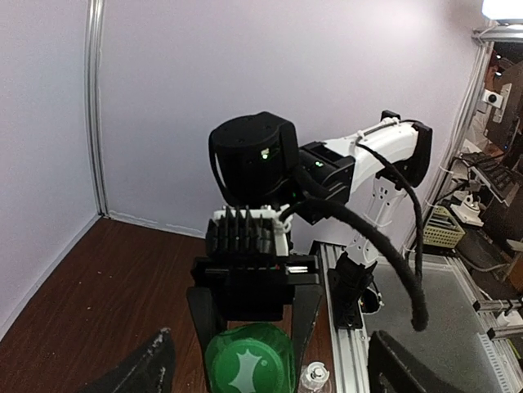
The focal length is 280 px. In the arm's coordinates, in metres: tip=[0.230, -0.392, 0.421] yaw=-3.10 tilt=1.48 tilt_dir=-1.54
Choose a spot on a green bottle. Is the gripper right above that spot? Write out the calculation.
Green bottle: at (249, 358)
Where the gripper would land: (263, 375)
Offset right in the picture ≈ -0.007 m
Offset up in the picture ≈ 0.007 m
Picture right, in the arm's axes = (cos(yaw), sin(yaw)) = (cos(-3.10), sin(-3.10)) = (-0.999, -0.042)
Picture up, in the arm's axes = (-sin(yaw), cos(yaw)) = (0.042, -0.999)
Move = offset right * picture right + offset up * picture up = -0.007 * (-0.999, -0.042) + 0.007 * (0.042, -0.999) = (0.007, -0.007) m
Target = tip + move = (0.230, -0.392) + (0.007, -0.007) = (0.237, -0.399) m
Distance to move = sqrt(0.007^2 + (-0.007)^2) = 0.010 m
Lined up (within 0.02 m)? 0.010 < 0.02, so yes
